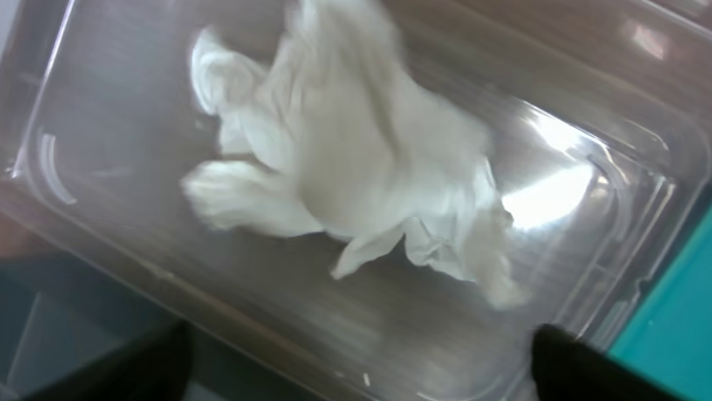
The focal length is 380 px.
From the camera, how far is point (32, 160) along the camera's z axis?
217mm

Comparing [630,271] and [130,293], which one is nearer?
[630,271]

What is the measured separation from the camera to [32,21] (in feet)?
0.68

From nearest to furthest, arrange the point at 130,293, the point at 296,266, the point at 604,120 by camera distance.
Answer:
the point at 604,120, the point at 296,266, the point at 130,293

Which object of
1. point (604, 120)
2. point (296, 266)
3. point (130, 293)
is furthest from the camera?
point (130, 293)

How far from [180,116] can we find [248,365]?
0.449ft

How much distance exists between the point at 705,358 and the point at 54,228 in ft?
1.11

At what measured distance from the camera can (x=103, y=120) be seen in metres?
0.21

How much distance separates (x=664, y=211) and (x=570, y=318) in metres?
0.06

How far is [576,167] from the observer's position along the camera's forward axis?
0.540ft

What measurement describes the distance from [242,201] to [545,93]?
0.476ft

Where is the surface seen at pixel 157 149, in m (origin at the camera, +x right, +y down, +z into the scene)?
(-0.105, -0.027, 0.202)

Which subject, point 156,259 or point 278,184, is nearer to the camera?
point 278,184

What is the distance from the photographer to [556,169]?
167 millimetres

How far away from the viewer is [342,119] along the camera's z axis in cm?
17.5

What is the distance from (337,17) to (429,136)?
2.85 inches

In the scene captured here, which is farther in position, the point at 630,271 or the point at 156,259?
the point at 156,259

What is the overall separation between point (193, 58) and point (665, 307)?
250mm

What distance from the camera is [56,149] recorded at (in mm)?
214

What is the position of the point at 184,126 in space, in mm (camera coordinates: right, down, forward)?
(-88, -38, 198)

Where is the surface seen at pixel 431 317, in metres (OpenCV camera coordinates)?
(0.037, 0.056, 0.182)

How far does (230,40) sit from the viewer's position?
0.623 feet

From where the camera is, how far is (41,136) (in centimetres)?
21.4
